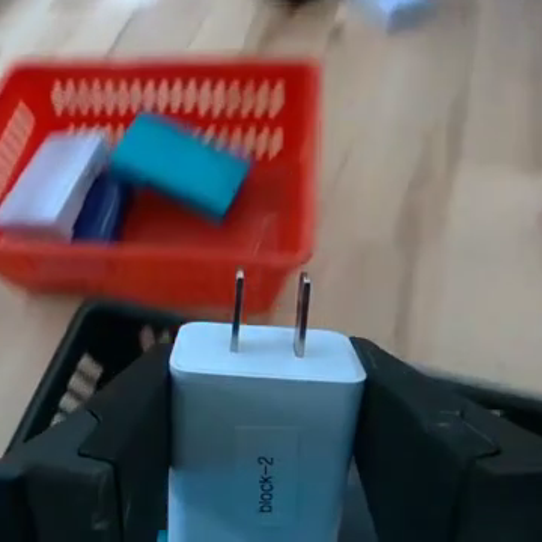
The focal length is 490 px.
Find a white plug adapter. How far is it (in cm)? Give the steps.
Position in the image: (267, 414)
Edges: (172, 406), (358, 409)
Size in pixels = √((358 - 172)² + (409 - 406)²) = 186 px
Actual size ≈ 3.3 cm
Depth = focal length × actual size / size in pixels = 490 × 3.3 / 186 = 8.7 cm
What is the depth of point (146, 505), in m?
0.08
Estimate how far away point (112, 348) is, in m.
0.17
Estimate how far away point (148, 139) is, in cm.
23.5
